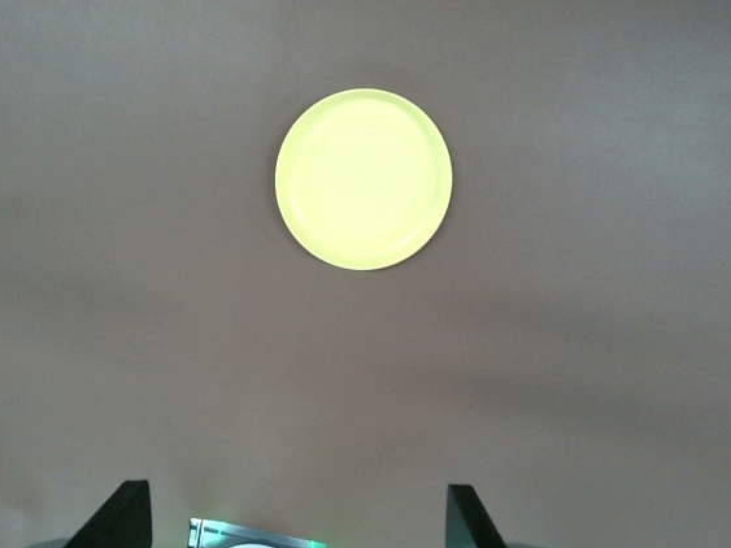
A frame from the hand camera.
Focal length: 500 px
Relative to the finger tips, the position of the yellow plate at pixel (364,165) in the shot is higher.
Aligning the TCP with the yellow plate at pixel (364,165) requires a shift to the right.
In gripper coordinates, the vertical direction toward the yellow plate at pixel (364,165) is up.
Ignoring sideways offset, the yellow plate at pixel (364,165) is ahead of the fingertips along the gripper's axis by 39 centimetres.
